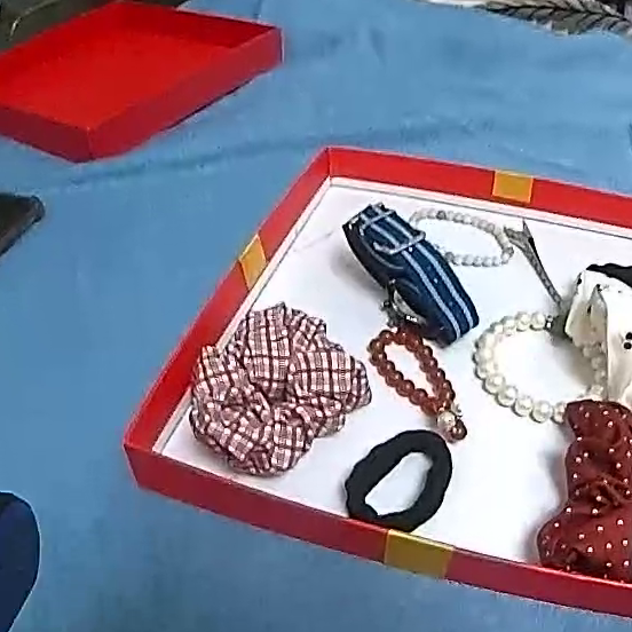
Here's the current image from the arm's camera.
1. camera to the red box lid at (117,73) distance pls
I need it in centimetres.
The camera is 62.4 centimetres from the red box lid at (117,73).
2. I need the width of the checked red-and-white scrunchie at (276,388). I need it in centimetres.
Around 5.7 centimetres across.
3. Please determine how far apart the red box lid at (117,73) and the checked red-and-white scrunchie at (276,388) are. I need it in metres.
Best guess: 0.453 metres.
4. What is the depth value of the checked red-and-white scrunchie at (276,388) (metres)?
Approximately 0.294 metres.
